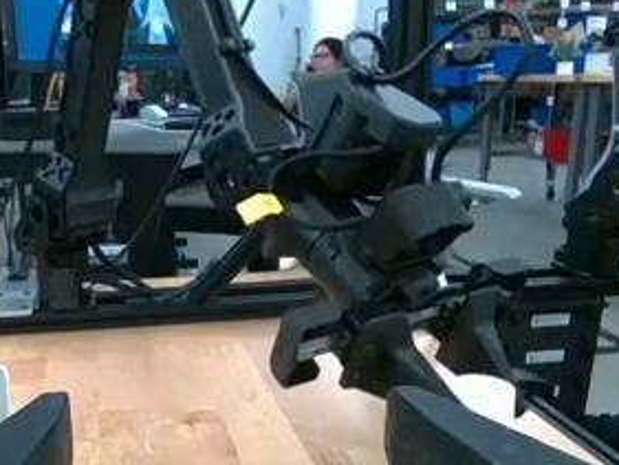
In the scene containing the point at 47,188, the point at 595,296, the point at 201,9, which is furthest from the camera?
the point at 595,296

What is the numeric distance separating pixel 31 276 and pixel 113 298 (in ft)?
0.386

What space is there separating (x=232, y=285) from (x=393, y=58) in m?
0.280

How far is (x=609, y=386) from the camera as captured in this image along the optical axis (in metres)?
2.432

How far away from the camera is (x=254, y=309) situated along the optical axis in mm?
738

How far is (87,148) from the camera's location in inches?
26.01

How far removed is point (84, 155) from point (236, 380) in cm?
25.9

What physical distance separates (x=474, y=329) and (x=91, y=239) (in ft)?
1.376

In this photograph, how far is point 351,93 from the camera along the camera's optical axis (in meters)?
0.466

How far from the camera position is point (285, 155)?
19.34 inches

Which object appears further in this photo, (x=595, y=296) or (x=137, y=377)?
(x=595, y=296)

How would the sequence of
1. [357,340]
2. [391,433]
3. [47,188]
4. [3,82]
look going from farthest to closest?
[3,82], [47,188], [357,340], [391,433]

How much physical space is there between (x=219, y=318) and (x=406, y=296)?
31.5cm

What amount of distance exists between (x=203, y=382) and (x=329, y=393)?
0.338 ft

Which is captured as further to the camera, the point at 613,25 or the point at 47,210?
the point at 613,25

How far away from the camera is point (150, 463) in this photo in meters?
0.458

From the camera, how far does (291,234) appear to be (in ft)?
1.638

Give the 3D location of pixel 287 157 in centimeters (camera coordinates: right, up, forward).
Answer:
(-1.7, 5.0, 49.0)

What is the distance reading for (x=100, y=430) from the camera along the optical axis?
496mm

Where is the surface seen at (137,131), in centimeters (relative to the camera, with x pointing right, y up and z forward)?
(-28.7, 17.0, 117.6)

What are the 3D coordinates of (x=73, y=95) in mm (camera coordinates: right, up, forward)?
(-217, 127, 640)

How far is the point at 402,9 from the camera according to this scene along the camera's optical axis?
0.736 metres

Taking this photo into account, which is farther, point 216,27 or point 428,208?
point 216,27
